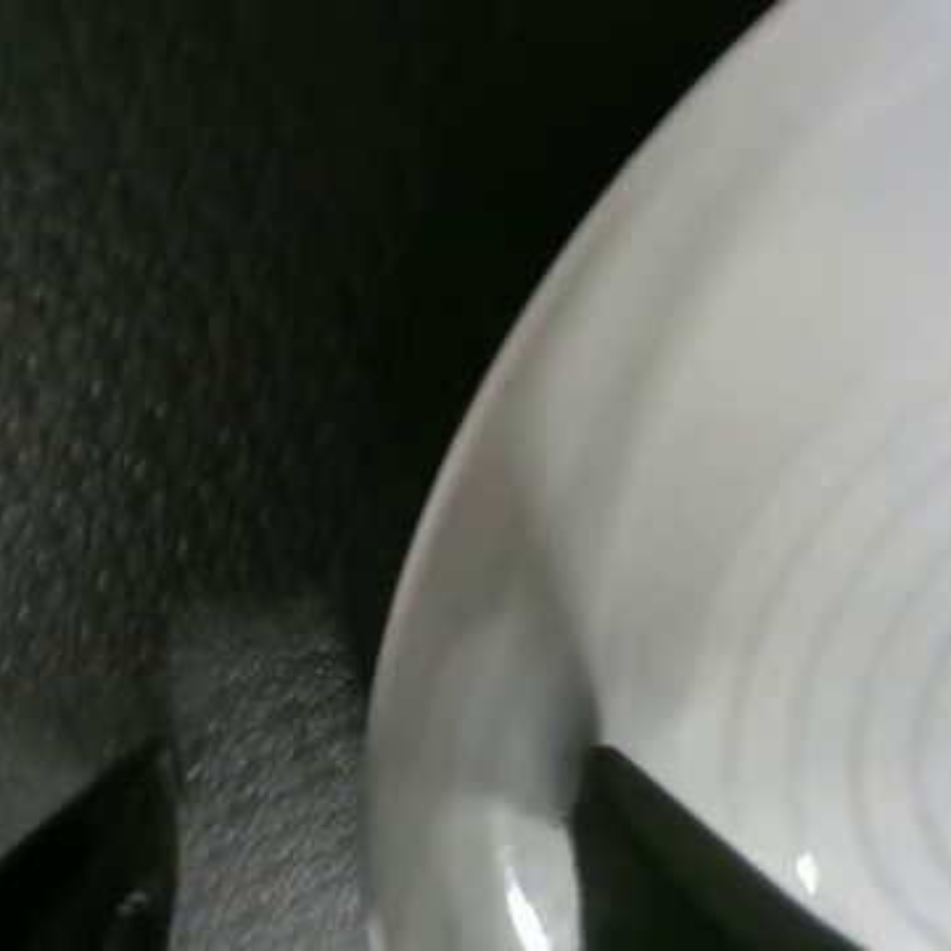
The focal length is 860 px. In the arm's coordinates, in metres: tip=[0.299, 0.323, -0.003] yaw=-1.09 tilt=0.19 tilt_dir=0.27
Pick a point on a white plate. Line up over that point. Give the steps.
White plate: pixel (814, 558)
Where the gripper would land: (368, 783)
Error right in the image ~ 0.050 m
Error up in the image ~ 0.025 m
Image right, in the arm's axes = (cos(yaw), sin(yaw)) = (cos(-1.09), sin(-1.09)) = (0.462, -0.887)
Image up, in the arm's axes = (-sin(yaw), cos(yaw)) = (0.887, 0.462)
Move = error right * image right + error up * image up = 0.050 * (0.462, -0.887) + 0.025 * (0.887, 0.462) = (0.045, -0.033) m
New position = tip + move = (0.299, 0.323) + (0.045, -0.033) = (0.344, 0.290) m
Distance to move = sqrt(0.045**2 + (-0.033)**2) = 0.056 m
Lined up to begin with (within 0.02 m)? 0.056 >= 0.02, so no
